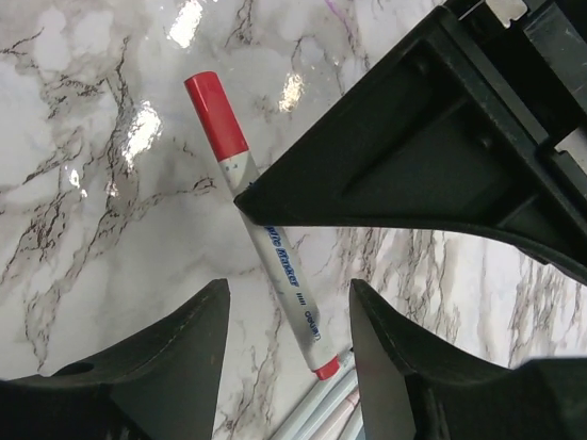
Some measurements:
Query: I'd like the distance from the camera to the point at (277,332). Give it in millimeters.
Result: 257 mm
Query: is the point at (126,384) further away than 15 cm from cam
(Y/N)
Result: N
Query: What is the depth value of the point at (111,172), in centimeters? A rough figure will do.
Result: 20 cm
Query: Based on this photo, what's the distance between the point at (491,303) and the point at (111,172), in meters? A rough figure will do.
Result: 0.35 m
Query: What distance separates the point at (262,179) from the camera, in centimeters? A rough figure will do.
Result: 14 cm
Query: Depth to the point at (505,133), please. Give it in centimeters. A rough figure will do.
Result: 12 cm
